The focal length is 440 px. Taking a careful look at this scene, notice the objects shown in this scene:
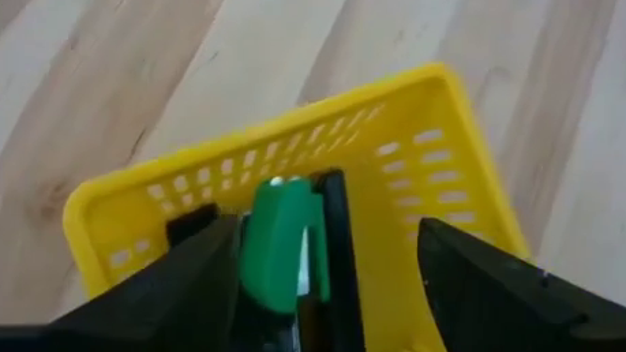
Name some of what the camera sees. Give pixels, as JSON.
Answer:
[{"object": "yellow bin", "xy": [397, 133]}]

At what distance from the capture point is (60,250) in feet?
0.606

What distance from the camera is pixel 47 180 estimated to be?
18.3cm

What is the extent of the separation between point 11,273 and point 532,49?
0.291m

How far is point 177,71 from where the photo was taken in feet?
0.657

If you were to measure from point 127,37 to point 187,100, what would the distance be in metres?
0.039

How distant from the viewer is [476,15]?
0.250 meters

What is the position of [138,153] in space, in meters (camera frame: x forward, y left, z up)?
(0.195, 0.079, 0.010)

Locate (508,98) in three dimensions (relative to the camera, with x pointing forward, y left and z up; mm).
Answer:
(255, -111, 44)

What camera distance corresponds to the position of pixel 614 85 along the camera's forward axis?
279mm

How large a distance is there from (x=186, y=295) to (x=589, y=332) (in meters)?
0.056

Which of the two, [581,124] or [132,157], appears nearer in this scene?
[132,157]

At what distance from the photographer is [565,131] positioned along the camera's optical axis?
10.53 inches

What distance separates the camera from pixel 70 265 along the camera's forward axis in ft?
0.609

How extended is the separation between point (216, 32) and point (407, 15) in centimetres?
10.3

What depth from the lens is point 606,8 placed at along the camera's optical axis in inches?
10.96

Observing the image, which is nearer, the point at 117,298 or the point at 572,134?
the point at 117,298

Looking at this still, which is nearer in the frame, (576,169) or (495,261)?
(495,261)
